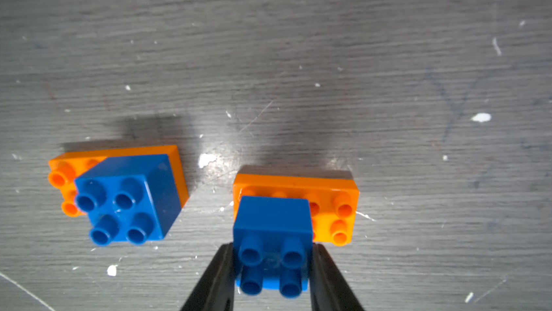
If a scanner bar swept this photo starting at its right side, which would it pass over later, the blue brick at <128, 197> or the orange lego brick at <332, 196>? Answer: The blue brick.
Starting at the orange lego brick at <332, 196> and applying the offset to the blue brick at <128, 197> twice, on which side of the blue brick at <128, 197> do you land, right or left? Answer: Left.
